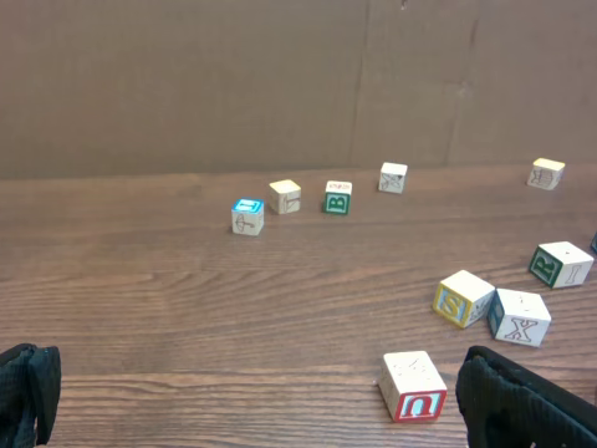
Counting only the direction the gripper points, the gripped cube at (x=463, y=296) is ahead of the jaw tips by 188 mm.
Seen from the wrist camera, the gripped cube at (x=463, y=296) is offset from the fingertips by 174 mm to the right.
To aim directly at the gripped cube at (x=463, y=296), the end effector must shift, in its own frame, down.
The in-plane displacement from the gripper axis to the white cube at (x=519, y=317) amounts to 205 mm to the right and 120 mm down.
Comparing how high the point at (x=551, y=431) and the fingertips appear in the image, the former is lower.
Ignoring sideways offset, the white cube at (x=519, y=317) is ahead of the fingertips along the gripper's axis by 165 mm.
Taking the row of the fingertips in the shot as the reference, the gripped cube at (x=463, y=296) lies above it.
